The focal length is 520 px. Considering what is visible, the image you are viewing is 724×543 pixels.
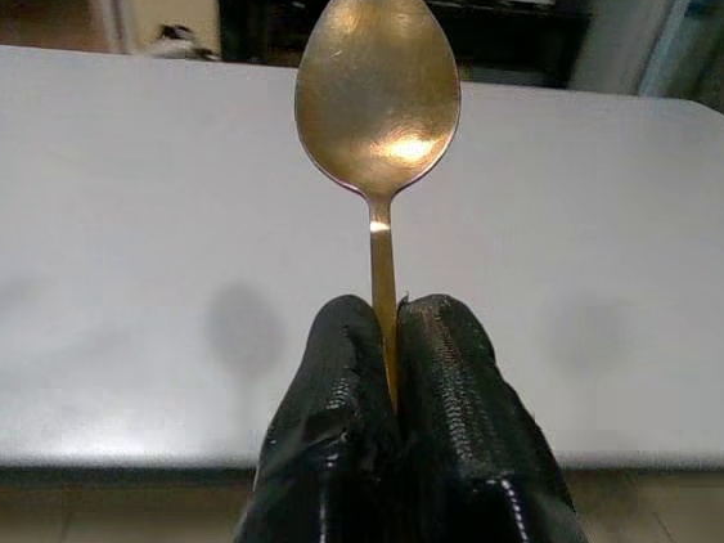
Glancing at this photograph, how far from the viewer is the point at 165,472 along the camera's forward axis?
19.7 centimetres

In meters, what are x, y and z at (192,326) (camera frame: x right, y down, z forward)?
(-0.085, 0.028, 0.260)

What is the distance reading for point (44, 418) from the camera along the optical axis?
0.678ft

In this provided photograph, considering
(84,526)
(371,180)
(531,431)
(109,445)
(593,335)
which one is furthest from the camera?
(84,526)

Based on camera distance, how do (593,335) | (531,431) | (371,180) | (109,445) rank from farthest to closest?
(593,335)
(109,445)
(371,180)
(531,431)

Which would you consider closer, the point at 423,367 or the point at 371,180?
the point at 423,367

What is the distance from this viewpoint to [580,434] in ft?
0.753

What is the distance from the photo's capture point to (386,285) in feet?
0.367

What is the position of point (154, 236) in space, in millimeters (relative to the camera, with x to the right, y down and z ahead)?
(-131, -22, 328)

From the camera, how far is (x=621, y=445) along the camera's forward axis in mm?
225

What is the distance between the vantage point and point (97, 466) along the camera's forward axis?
19.4cm

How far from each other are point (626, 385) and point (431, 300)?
203 mm

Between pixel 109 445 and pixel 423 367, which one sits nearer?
pixel 423 367

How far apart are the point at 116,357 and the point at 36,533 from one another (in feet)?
2.519

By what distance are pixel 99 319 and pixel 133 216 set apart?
4.28 inches

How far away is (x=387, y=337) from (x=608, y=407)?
0.192 meters

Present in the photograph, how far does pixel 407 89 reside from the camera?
0.122 meters

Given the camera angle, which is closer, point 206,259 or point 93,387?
point 93,387

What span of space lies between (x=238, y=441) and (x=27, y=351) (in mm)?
114

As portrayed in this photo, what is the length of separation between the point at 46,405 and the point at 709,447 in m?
0.284

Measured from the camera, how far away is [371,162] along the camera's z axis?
4.81 inches

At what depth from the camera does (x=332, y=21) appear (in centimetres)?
12.5

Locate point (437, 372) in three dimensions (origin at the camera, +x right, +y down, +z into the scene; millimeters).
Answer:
(10, 14, 71)
